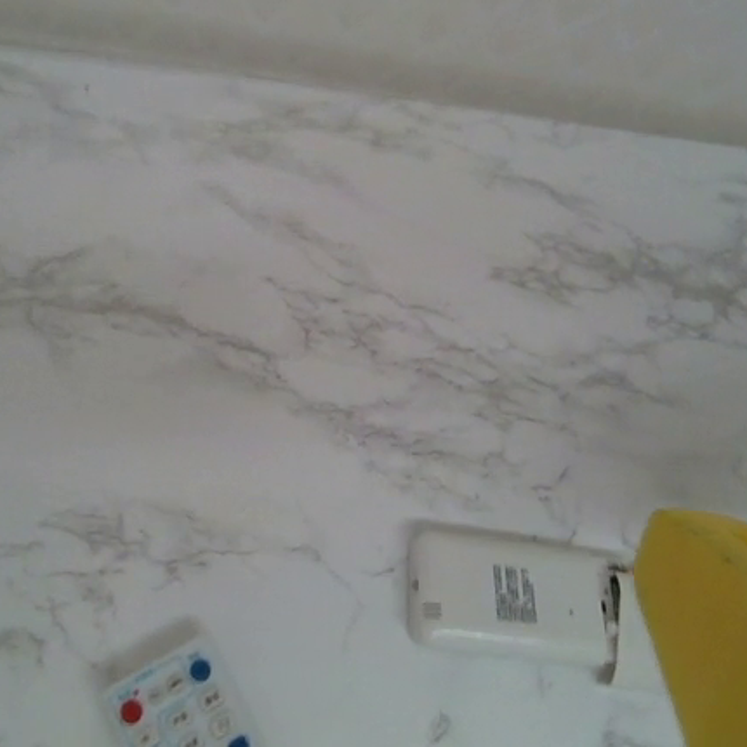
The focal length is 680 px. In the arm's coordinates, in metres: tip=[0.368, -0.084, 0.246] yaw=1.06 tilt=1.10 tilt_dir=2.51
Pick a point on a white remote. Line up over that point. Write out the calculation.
White remote: at (183, 702)
Going straight down, the gripper lands at: (174, 679)
Gap right in the picture ≈ 0.004 m
Gap up in the picture ≈ -0.008 m
Picture right, in the arm's axes = (cos(yaw), sin(yaw)) = (cos(1.06), sin(1.06)) = (0.489, 0.872)
Picture up, in the arm's axes = (-sin(yaw), cos(yaw)) = (-0.872, 0.489)
Move = gap right * picture right + gap up * picture up = 0.004 * (0.489, 0.872) + (-0.008) * (-0.872, 0.489) = (0.009, 0.000) m
Goal = tip + move = (0.368, -0.084) + (0.009, 0.000) = (0.377, -0.084) m
Length of the move = sqrt(0.009^2 + 0.000^2) = 0.009 m
Lined up to begin with (within 0.02 m)? 0.009 < 0.02, so yes
